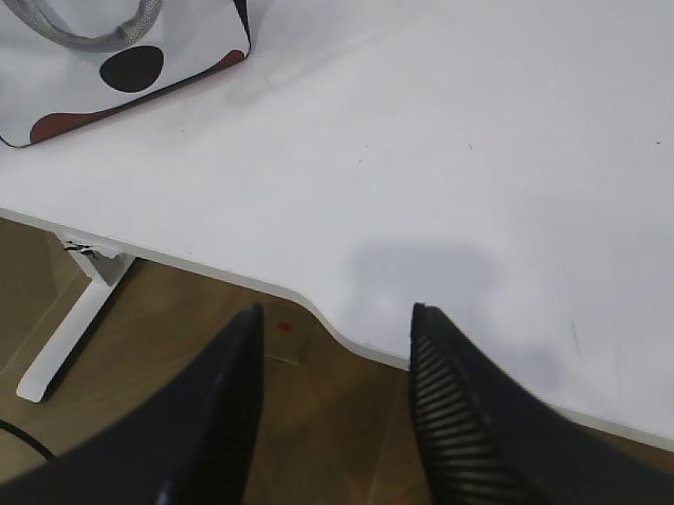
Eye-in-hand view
Tell me whether the white table leg at (72,316) is closer to the camera than point (214,56).

nope

Tell me whether point (143,72) is closer to the camera than point (279,401).

yep

Tell me whether point (324,464) is closer to the camera than point (23,118).

nope

Please report the distance between the lens and point (62,393). Measure in mm. No need to be exact.

1192 mm, roughly.

point (326,437) further than 500 mm from cam

yep

